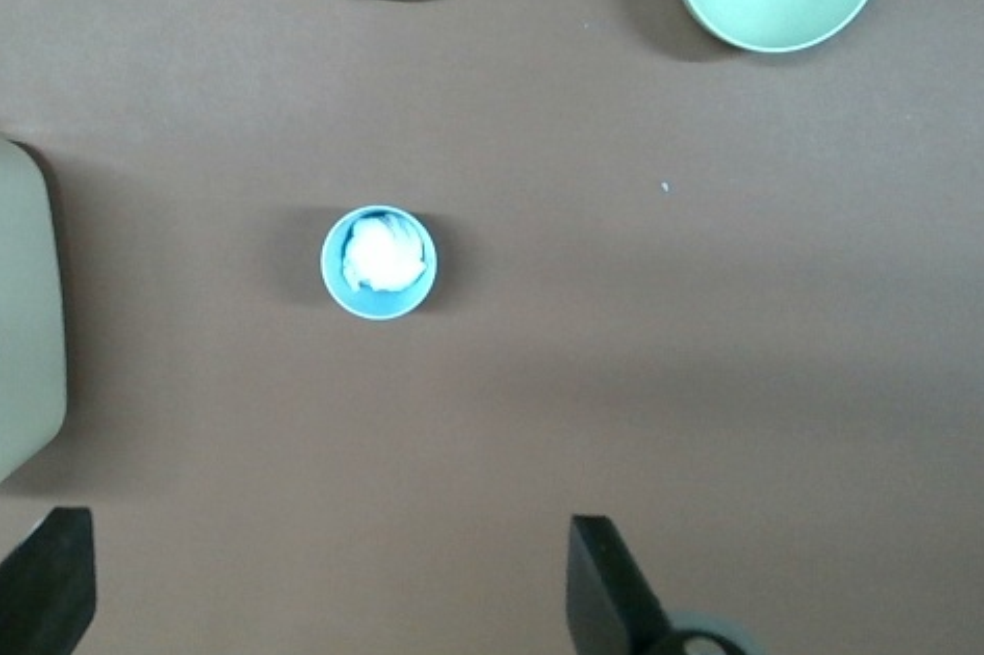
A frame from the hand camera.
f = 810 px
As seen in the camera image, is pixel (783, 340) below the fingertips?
no
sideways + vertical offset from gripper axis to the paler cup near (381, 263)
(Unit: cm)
0.9 centimeters to the right, then 1.8 centimeters up
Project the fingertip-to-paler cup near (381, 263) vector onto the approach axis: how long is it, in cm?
43.6 centimeters
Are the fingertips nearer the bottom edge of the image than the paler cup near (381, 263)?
yes
